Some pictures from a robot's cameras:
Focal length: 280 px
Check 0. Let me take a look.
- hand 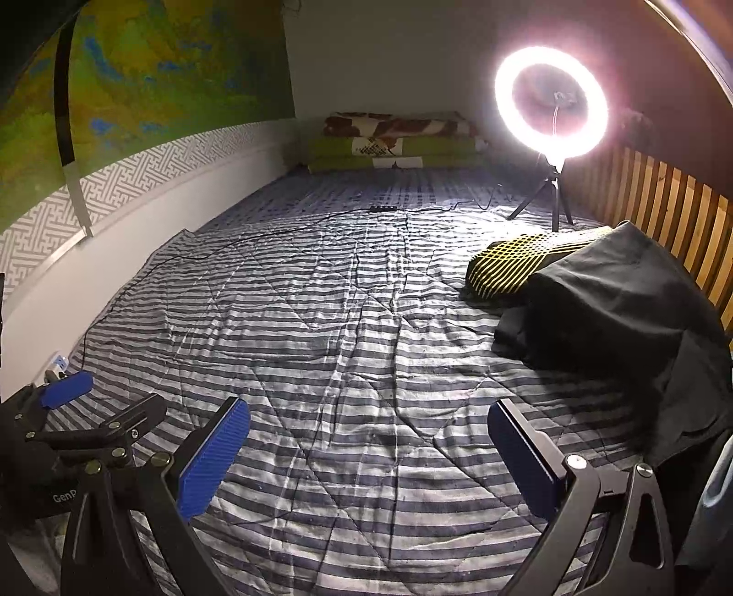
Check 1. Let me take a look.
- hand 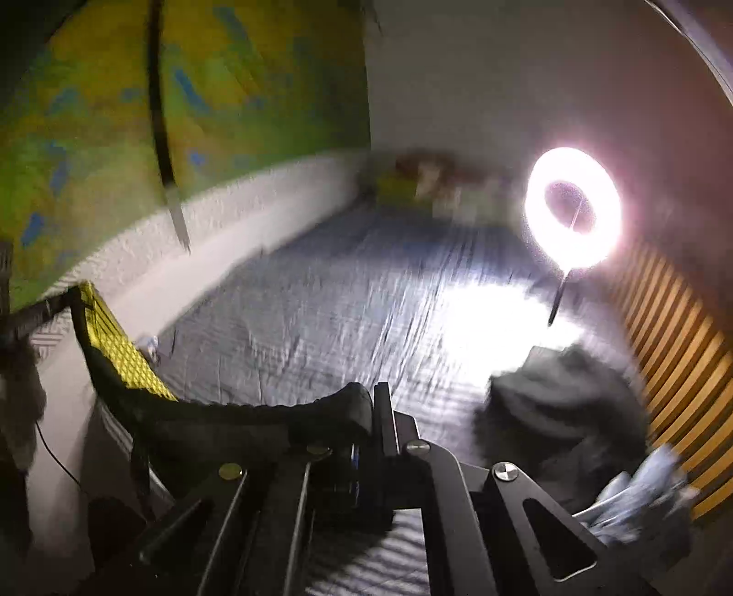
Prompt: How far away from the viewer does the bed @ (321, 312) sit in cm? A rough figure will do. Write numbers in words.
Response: Seventy-nine centimetres.

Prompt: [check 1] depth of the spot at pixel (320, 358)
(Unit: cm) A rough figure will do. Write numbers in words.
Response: Sixty-five centimetres.

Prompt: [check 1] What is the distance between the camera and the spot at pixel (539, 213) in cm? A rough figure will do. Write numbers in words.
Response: Sixty-three centimetres.

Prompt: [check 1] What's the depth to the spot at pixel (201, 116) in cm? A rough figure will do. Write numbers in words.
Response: Sixty-five centimetres.

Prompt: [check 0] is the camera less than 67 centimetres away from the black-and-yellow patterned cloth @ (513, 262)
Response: Yes.

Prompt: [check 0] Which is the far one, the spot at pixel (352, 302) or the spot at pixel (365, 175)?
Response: The spot at pixel (365, 175).

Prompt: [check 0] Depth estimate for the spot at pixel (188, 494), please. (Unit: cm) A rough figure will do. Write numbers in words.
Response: Six centimetres.

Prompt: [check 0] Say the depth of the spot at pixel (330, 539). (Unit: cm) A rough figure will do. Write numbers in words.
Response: Seventeen centimetres.

